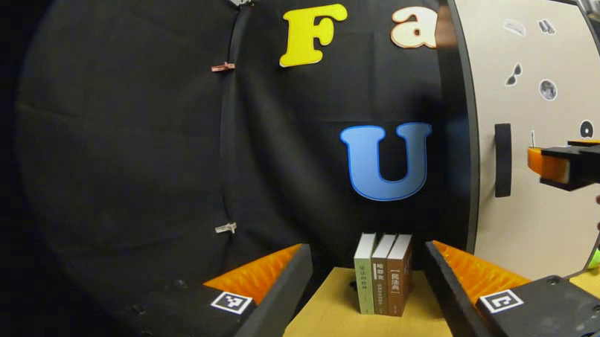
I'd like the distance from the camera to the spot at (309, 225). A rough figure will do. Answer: approximately 0.93 meters
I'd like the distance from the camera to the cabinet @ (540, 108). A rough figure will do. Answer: approximately 0.25 meters
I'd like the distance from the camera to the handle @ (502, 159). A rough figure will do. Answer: approximately 0.29 meters
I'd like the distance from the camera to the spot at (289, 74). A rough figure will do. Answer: approximately 0.88 meters
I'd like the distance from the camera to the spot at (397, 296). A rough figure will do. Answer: approximately 0.51 meters
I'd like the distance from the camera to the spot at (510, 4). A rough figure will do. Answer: approximately 0.23 meters
